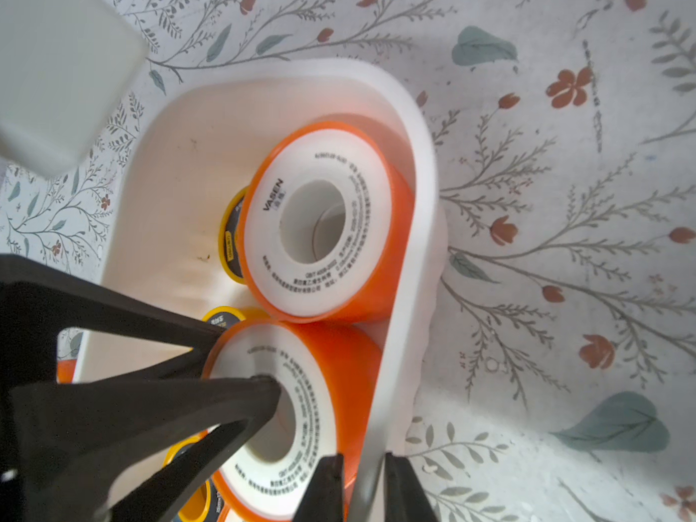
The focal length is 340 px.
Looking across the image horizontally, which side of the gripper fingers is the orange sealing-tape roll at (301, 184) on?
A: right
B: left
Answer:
B
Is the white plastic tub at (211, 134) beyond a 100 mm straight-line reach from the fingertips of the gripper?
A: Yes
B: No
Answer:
A
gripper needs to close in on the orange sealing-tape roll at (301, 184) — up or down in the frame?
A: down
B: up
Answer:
B
